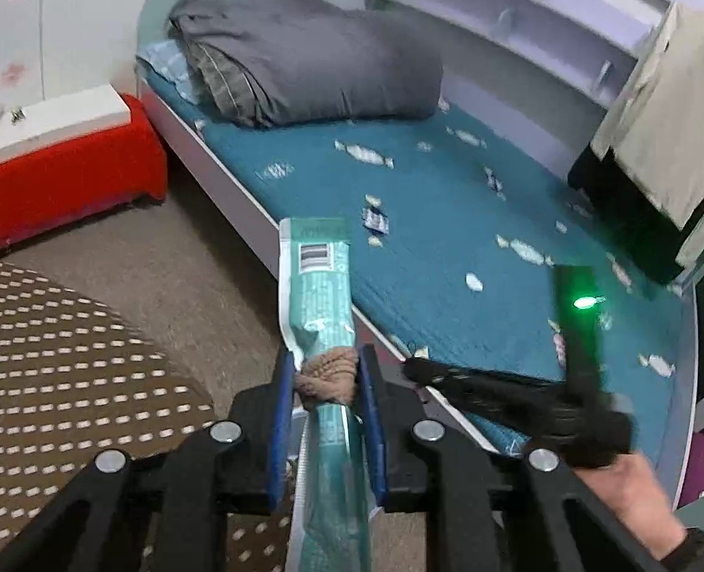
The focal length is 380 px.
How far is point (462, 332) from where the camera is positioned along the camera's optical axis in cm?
65.5

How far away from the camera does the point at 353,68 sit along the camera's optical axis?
0.982 meters

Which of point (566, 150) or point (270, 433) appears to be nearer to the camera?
point (270, 433)

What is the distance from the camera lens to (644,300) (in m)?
0.943

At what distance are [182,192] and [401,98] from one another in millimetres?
883

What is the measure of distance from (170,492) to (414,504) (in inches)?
1.85

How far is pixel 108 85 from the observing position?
1.030 m

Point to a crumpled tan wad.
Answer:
[327,376]

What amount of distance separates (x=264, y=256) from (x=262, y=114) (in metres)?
0.385

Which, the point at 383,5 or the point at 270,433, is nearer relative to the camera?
the point at 270,433

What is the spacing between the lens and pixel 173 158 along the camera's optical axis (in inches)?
49.45

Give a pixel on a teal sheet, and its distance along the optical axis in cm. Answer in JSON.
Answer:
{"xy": [443, 234], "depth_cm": 84.3}

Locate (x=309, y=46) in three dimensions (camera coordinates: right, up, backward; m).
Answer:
(-0.108, 0.663, -0.896)

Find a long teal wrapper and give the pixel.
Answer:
(316, 283)

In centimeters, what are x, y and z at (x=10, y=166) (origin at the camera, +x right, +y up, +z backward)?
(-95.8, 32.3, -69.8)

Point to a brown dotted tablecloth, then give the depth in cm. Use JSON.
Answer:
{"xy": [11, 345], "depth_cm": 16.0}

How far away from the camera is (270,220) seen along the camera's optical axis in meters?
0.762

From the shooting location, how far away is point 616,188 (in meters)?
0.957

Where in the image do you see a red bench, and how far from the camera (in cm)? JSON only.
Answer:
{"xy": [61, 173], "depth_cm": 85.0}

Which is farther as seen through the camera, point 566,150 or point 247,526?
point 566,150

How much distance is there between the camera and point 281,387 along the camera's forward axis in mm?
94

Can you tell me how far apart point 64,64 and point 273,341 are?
3.969 ft
